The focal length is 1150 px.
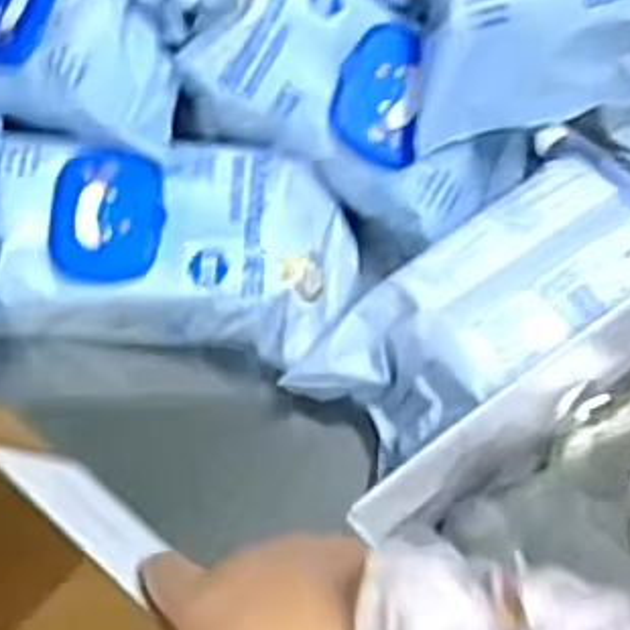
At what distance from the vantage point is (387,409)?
0.670 metres

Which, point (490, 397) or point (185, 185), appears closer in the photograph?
point (490, 397)

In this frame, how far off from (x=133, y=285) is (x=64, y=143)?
10.4cm

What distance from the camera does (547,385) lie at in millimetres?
622

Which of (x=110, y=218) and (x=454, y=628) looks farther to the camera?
(x=110, y=218)

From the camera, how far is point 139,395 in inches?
28.90

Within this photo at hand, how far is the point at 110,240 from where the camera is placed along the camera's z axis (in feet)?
2.204

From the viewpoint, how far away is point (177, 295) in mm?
660

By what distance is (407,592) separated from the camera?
13.04 inches

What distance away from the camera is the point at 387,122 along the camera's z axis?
0.682m

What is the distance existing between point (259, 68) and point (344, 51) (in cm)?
5.3

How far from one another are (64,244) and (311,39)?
0.611 ft

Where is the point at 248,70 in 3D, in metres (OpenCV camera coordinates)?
(-0.038, -0.140, 0.669)

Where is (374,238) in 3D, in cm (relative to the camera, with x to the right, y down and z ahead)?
(3.9, -5.0, 76.3)

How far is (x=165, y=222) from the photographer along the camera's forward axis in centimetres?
67.9

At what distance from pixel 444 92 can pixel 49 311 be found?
26.2 centimetres

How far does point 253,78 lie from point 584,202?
0.679 ft

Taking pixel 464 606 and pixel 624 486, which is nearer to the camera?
pixel 464 606

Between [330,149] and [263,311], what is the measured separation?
0.337ft

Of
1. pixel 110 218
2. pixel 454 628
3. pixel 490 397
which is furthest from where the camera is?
pixel 110 218

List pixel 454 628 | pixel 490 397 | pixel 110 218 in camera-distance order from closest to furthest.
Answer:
1. pixel 454 628
2. pixel 490 397
3. pixel 110 218

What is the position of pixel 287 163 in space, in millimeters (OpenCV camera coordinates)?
(-17, -91, 703)

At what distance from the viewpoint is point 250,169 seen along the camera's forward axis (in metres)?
0.697
